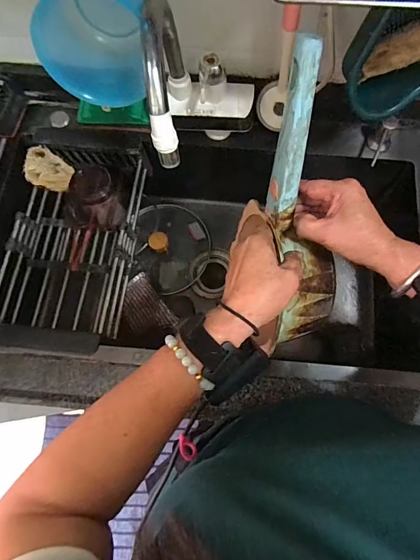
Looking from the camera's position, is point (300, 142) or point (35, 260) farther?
point (35, 260)

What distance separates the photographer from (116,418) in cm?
28.8

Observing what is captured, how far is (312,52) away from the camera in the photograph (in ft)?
0.875

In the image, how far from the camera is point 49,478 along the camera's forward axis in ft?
0.890

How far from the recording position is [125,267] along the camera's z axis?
659 millimetres

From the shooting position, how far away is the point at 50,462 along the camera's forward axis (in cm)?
27.7

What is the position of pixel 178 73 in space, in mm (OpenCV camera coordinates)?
(-44, -303, 520)

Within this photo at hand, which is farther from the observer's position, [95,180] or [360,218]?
[95,180]

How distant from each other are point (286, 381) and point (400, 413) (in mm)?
162

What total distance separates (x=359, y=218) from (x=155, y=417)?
0.243 m

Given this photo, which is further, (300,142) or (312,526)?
(300,142)

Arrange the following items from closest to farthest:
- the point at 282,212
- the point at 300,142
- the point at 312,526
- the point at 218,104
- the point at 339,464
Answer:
the point at 312,526 → the point at 339,464 → the point at 300,142 → the point at 282,212 → the point at 218,104

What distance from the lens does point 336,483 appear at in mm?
207

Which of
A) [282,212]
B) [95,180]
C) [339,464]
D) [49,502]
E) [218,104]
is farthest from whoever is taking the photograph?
[95,180]

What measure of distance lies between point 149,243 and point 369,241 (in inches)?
19.84

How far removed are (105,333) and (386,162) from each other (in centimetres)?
58.2

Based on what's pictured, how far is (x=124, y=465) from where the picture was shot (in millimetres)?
283

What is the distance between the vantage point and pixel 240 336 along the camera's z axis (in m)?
0.312

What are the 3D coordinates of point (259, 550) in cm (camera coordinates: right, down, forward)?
(2.5, 13.0, 17.8)

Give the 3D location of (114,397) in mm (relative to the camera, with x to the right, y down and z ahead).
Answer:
(-74, 92, 298)

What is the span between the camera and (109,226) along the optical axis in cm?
70.9

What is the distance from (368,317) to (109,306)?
0.482 meters

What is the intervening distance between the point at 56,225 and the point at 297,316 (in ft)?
1.728
